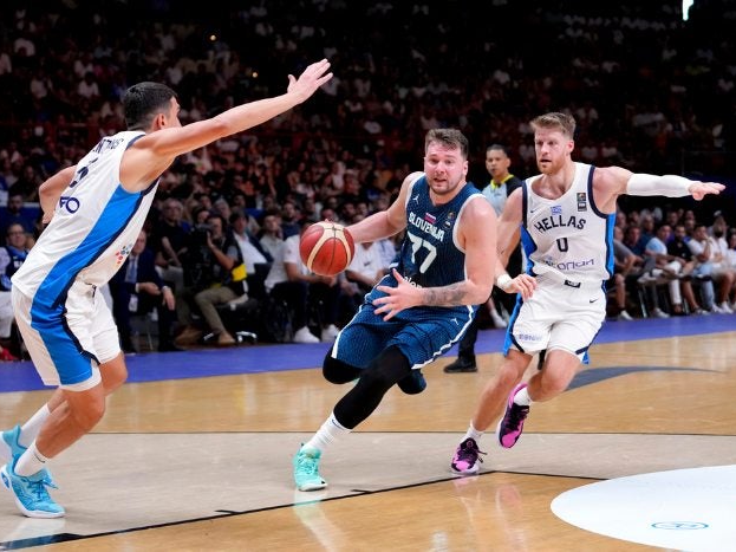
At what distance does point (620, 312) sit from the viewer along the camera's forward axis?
1689 centimetres

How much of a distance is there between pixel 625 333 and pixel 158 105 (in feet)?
33.5

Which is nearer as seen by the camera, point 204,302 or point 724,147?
point 204,302

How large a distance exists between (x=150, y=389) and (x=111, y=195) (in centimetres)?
470

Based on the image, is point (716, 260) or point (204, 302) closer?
point (204, 302)

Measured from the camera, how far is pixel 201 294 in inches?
501

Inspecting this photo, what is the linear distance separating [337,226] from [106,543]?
6.46 feet

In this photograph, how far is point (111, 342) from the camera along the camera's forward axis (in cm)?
517

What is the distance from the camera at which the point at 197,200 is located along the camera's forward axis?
46.7 feet

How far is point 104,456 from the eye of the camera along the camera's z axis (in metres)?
6.46

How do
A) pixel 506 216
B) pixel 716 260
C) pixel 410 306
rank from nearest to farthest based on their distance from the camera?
pixel 410 306 → pixel 506 216 → pixel 716 260

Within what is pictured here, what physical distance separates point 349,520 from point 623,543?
1.11 meters

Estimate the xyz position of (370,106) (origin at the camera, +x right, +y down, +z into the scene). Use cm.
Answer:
(4, -291, 2067)

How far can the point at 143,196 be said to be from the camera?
4994 millimetres

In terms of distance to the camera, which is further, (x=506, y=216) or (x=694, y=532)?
(x=506, y=216)

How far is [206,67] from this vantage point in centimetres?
1924

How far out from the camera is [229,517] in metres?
4.94

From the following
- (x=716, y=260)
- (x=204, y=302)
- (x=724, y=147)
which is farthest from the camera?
(x=724, y=147)

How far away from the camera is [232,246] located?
1292cm

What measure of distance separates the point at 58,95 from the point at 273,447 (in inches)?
438

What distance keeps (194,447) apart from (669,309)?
1233 centimetres

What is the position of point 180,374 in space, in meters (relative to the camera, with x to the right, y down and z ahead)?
(-1.65, 0.86, 10.53)

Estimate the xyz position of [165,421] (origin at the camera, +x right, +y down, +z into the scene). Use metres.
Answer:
(-1.31, 0.94, 7.77)
